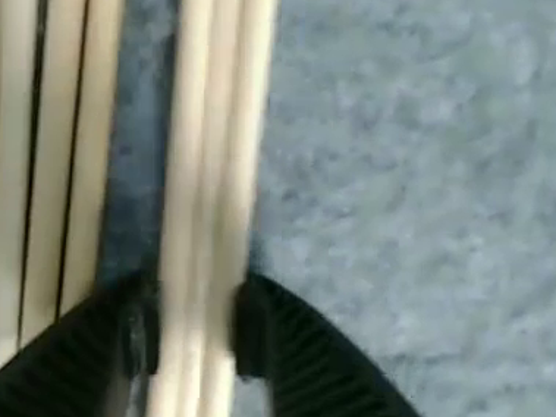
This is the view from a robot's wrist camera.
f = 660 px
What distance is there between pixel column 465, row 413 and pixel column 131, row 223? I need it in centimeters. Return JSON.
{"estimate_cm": 8.2}

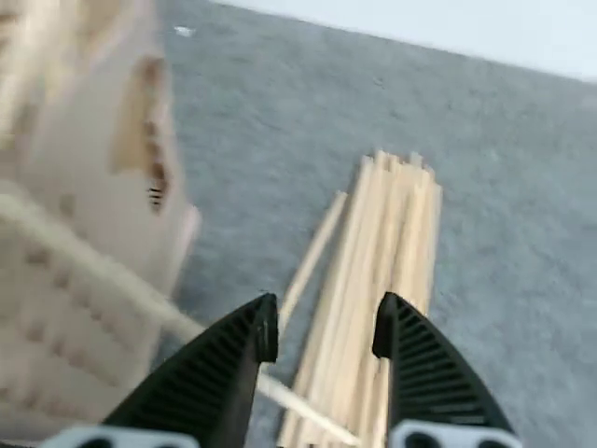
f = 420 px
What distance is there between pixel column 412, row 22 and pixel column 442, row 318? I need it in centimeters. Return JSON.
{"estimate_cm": 26.0}

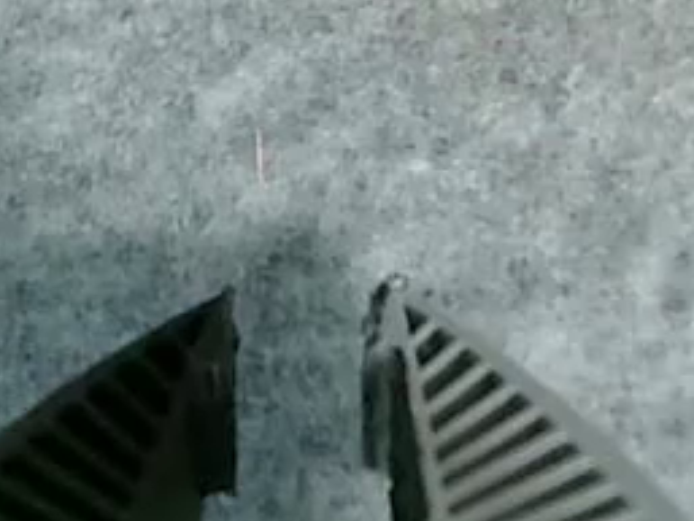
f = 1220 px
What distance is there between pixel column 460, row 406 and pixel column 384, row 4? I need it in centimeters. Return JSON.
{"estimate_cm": 4.8}

